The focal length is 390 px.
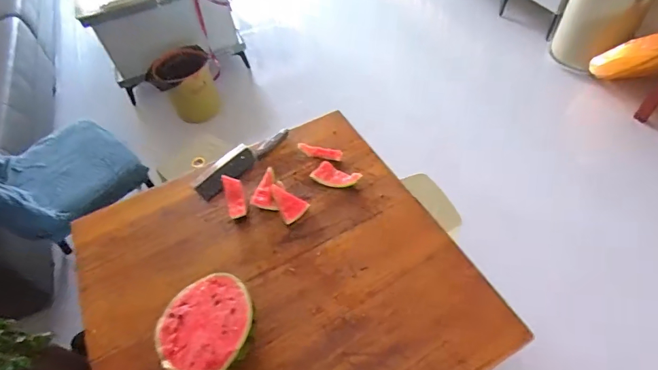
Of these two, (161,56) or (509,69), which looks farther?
(509,69)

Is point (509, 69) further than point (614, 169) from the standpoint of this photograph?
Yes

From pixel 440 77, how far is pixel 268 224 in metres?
2.198

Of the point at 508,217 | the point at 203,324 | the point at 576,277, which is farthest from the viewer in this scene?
the point at 508,217

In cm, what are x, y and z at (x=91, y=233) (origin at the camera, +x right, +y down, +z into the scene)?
(-57.9, 11.8, 94.5)

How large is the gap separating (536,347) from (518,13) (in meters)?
1.834

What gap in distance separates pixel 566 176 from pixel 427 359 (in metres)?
1.820

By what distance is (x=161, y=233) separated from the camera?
36.82 inches

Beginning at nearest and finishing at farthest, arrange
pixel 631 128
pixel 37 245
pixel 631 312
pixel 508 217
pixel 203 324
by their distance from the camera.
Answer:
pixel 203 324 < pixel 37 245 < pixel 631 128 < pixel 631 312 < pixel 508 217

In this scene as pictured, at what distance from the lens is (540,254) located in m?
2.302

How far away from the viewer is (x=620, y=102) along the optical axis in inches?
66.33

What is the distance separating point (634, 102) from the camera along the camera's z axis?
162.9 cm

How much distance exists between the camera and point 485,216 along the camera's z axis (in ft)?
8.629

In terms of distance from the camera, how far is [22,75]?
5.537 feet

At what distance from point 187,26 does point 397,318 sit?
1623mm

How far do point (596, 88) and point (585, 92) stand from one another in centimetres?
8.2

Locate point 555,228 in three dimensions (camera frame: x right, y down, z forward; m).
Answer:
(1.289, 0.249, 2.204)

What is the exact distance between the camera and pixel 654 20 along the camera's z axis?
147.5 centimetres

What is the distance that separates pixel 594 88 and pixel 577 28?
283 millimetres

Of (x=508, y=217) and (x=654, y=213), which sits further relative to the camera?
(x=508, y=217)

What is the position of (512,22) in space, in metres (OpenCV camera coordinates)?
(1.005, -0.886, 2.118)

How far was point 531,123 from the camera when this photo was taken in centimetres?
221.7

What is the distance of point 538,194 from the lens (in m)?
2.289
